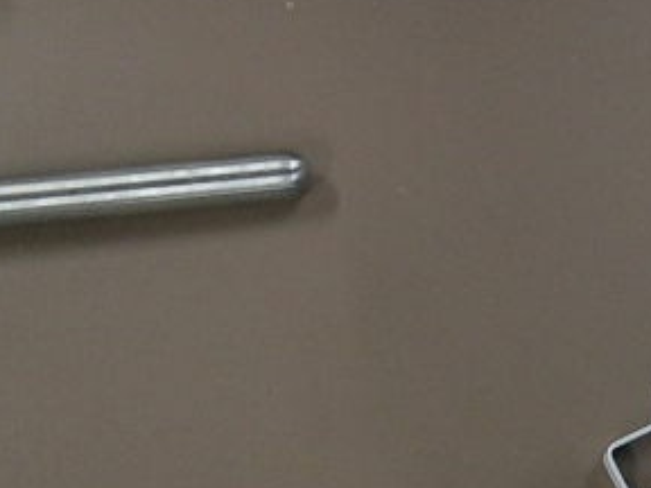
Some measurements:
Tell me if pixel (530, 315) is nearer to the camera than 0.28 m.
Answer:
nope
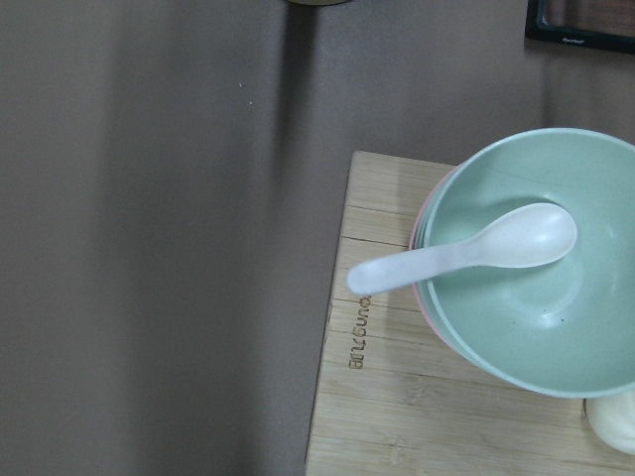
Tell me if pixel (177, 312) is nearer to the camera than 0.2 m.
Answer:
nope
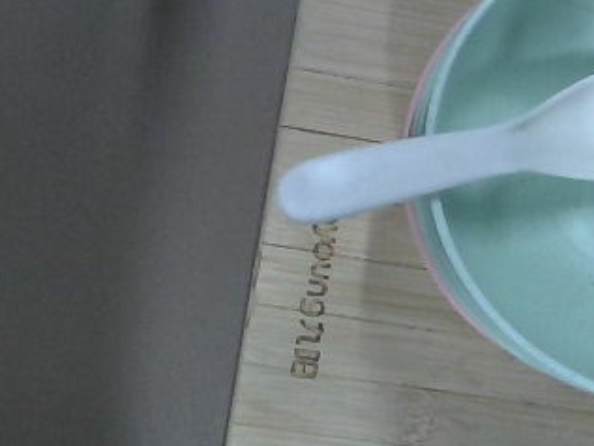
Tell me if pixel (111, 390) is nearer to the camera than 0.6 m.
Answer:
yep
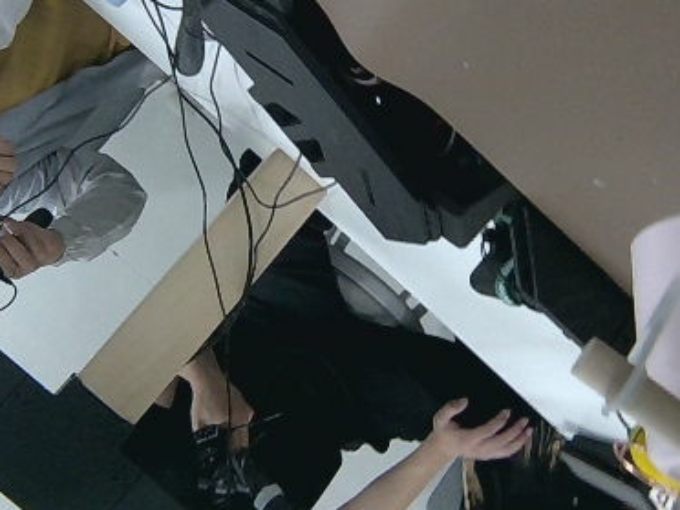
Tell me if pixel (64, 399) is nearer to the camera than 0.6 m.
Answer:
nope
